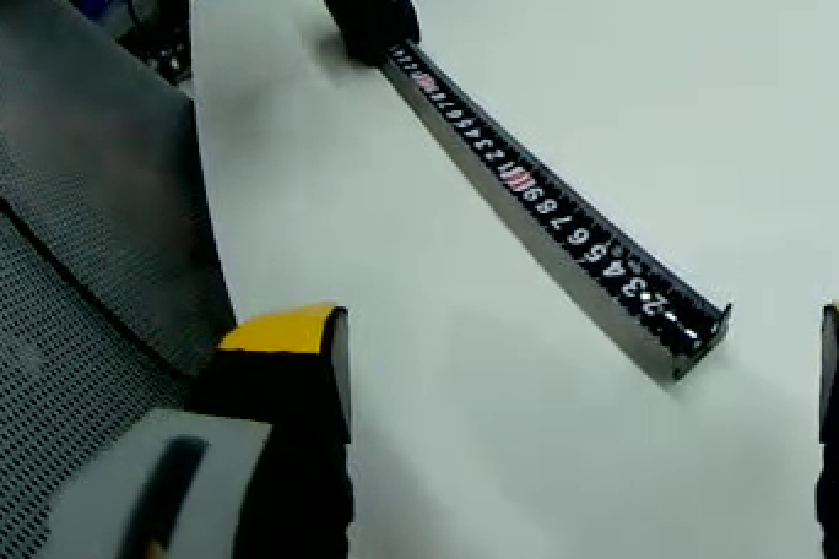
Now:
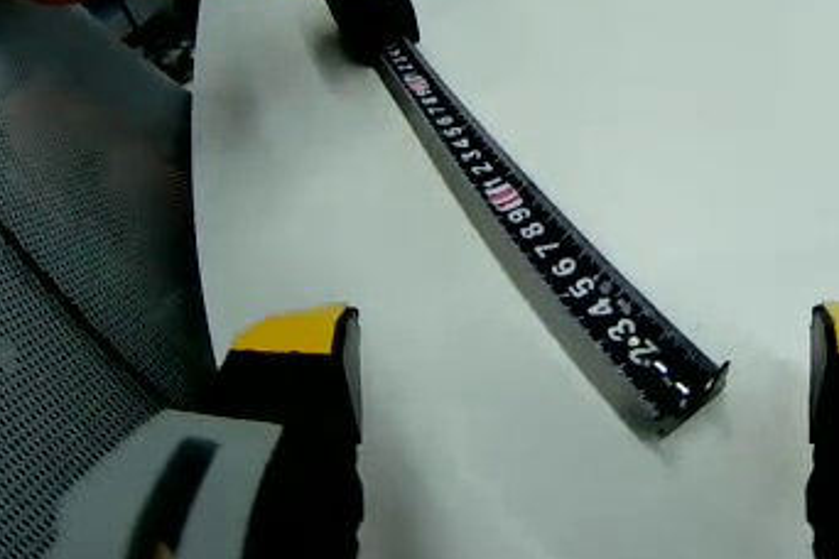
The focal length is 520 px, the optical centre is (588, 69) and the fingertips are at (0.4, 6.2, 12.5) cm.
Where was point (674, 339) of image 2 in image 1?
[681, 291]
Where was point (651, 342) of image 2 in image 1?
[661, 295]
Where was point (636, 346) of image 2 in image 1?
[648, 300]
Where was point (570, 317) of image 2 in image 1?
[586, 278]
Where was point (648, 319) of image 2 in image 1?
[658, 276]
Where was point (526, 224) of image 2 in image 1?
[540, 201]
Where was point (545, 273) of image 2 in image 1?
[562, 242]
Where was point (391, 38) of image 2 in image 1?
[394, 39]
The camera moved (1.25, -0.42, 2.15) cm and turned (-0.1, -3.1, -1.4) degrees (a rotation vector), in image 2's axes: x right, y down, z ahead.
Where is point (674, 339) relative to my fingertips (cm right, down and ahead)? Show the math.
In image 1: (681, 291)
Lens distortion: too large to triangulate
Estimated depth: about 13.2 cm
Right of the camera: about 2.4 cm
Down from the camera: about 7.7 cm
From the fingertips = (right, down, depth) - fingertips = (2.4, 7.7, 13.2) - (0.4, 6.2, 12.5) = (2.0, 1.5, 0.7) cm
Between the fingers? maybe
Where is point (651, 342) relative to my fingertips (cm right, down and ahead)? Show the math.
In image 1: (661, 295)
Lens distortion: too large to triangulate
Estimated depth: about 13.3 cm
Right of the camera: about 1.8 cm
Down from the camera: about 7.8 cm
From the fingertips = (right, down, depth) - fingertips = (1.8, 7.8, 13.3) - (0.4, 6.2, 12.5) = (1.4, 1.6, 0.8) cm
Between the fingers? maybe
